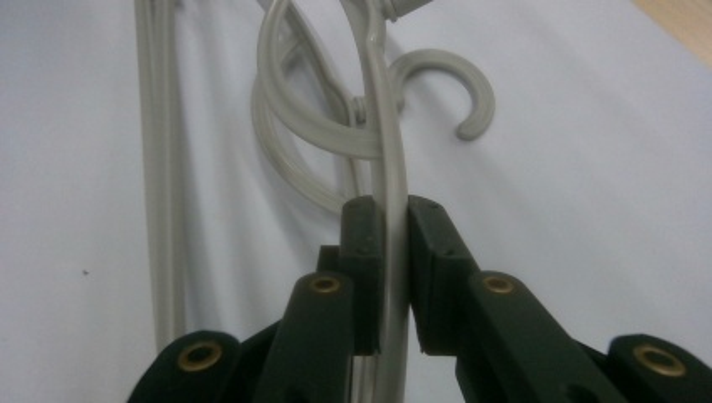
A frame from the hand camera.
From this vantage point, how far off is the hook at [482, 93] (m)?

Roughly 0.215 m

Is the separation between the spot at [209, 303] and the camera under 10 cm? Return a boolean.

False

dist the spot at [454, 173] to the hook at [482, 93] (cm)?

Roughly 5.7 cm

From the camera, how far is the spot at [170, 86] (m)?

Roughly 0.208 m

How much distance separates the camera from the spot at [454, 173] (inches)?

Roughly 7.7 in

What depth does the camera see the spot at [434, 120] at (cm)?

Roughly 20.8 cm

